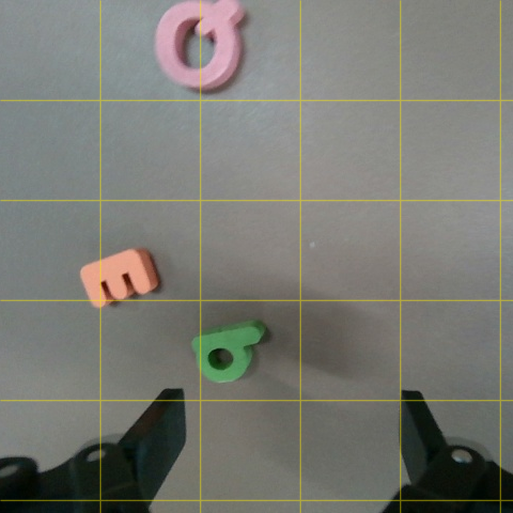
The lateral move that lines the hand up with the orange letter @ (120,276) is 7.8 cm to the left.
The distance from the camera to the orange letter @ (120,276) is 18.5 cm.
